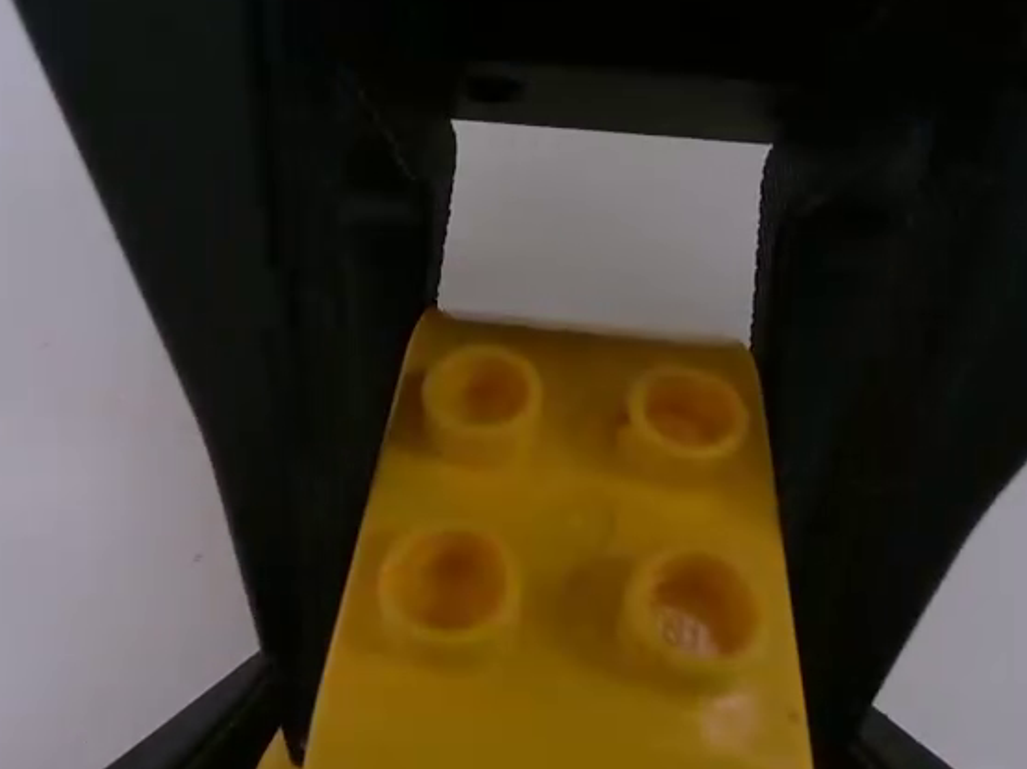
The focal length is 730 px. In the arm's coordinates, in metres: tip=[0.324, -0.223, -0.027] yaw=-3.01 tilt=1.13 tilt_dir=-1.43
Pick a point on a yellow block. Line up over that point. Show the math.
Yellow block: pixel (584, 605)
Spot straight below the gripper: (522, 686)
Offset right in the image: about 0.005 m
Offset up in the image: about -0.010 m, after correcting for the viewing angle (in raw pixels, the point is above the landing spot)
Image right, in the arm's axes = (cos(yaw), sin(yaw)) = (cos(-3.01), sin(-3.01)) = (-0.991, -0.131)
Image up, in the arm's axes = (-sin(yaw), cos(yaw)) = (0.131, -0.991)
Move = offset right * image right + offset up * image up = 0.005 * (-0.991, -0.131) + (-0.010) * (0.131, -0.991) = (-0.006, 0.009) m
Target = tip + move = (0.324, -0.223) + (-0.006, 0.009) = (0.318, -0.214) m
Distance to move = sqrt((-0.006)^2 + 0.009^2) = 0.011 m
Lined up before the move (within 0.02 m)? 0.011 < 0.02, so yes
